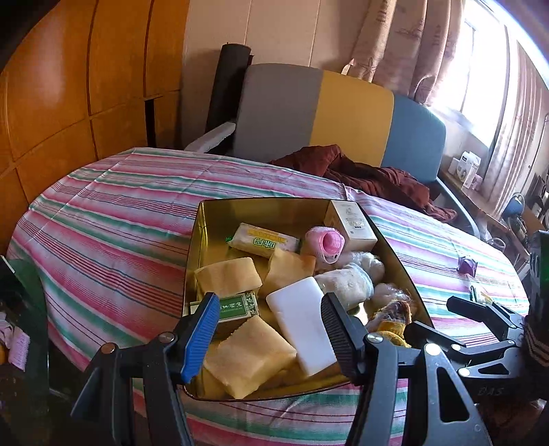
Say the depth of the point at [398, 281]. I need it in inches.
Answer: About 10.0 inches from the camera.
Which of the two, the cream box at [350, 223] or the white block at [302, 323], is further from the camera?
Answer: That's the cream box.
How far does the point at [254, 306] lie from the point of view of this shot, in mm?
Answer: Depth: 212 millimeters.
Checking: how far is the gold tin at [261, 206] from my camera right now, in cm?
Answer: It's roughly 34.3 centimeters from the lens.
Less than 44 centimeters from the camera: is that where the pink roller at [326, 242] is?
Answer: Yes
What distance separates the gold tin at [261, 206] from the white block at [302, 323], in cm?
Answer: I get 20.7 centimeters.
